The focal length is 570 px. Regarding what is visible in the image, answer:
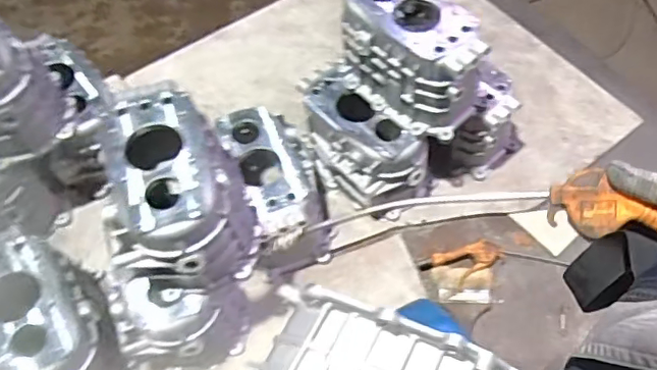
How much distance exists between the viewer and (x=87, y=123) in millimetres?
1109

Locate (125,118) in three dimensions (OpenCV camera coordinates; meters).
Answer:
(-0.280, -0.090, 0.897)

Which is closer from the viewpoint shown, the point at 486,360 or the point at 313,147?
the point at 486,360

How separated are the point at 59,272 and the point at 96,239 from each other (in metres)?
0.209

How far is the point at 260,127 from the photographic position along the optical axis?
1037mm

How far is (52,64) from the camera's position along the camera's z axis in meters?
1.186

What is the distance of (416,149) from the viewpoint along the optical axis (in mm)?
967

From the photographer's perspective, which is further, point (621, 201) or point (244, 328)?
point (244, 328)

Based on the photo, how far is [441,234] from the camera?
1.034m

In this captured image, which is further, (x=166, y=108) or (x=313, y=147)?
(x=313, y=147)

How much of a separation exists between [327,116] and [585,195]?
25.46 inches

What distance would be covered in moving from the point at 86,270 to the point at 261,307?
1.033 feet

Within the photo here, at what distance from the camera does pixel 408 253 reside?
3.317ft

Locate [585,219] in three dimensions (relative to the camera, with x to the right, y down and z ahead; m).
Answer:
(0.205, 0.026, 0.428)

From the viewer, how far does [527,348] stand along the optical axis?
34.94 inches

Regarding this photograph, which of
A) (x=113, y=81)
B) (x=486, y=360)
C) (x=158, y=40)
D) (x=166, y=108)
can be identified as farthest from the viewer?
(x=158, y=40)

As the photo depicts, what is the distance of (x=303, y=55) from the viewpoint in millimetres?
1354

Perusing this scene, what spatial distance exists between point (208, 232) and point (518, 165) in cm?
62.6

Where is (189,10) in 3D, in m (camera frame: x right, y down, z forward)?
(-0.473, -0.615, 2.251)

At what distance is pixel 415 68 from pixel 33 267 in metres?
0.629

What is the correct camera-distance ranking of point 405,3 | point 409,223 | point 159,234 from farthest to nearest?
point 409,223, point 405,3, point 159,234

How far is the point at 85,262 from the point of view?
3.653 feet

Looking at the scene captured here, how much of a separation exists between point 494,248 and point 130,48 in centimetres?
157.9
